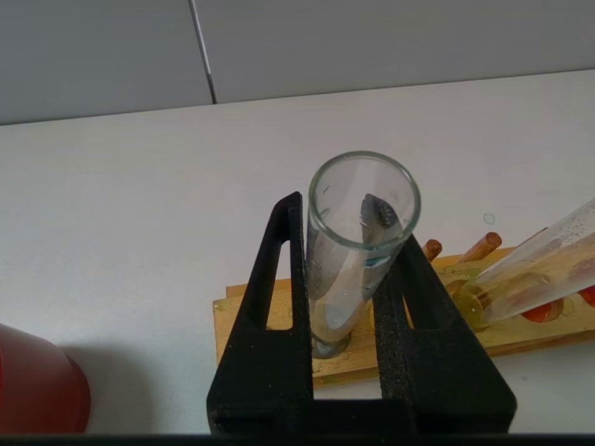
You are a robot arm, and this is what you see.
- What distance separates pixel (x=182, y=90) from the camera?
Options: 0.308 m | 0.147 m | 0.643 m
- 0.308 m
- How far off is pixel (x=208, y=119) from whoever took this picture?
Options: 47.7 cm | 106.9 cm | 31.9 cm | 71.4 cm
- 31.9 cm
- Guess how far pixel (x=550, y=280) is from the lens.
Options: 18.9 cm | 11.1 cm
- 11.1 cm
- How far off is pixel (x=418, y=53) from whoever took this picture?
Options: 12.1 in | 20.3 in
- 12.1 in
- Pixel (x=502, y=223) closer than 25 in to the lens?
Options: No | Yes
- Yes
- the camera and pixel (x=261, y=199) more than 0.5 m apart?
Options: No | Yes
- No
